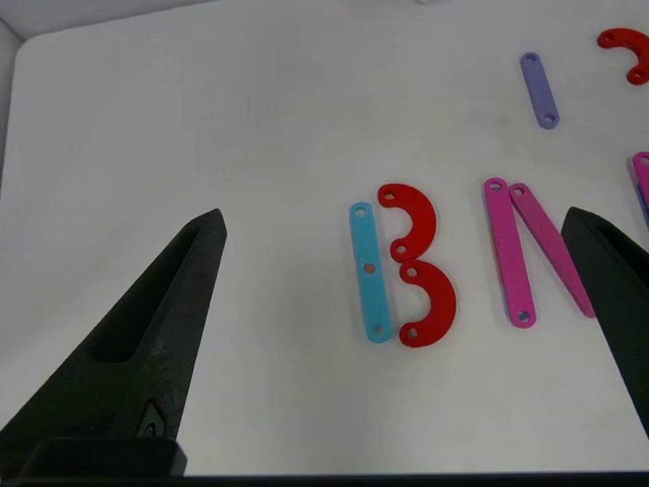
Taking depth into account, the spot at (542, 446) and the spot at (243, 321) are 24.8 cm apart.
Taking depth into account, the spot at (497, 312) and the spot at (240, 193) are 25.0 cm apart.
Taking depth into account, the spot at (263, 215) and the spot at (590, 339) are 29.1 cm apart.
Looking at the spot at (240, 193) and the spot at (542, 446), the camera sits closer to the spot at (542, 446).
The distance between the lens and the spot at (263, 215) is 40.1 cm.
